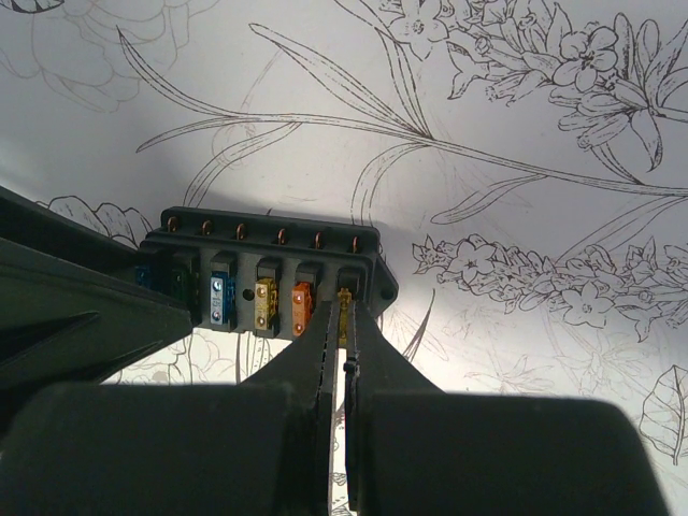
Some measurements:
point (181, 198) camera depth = 19 centimetres
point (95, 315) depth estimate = 13 centimetres
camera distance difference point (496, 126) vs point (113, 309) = 3 centimetres
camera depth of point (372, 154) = 17 centimetres
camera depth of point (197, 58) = 17 centimetres
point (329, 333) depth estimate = 11 centimetres
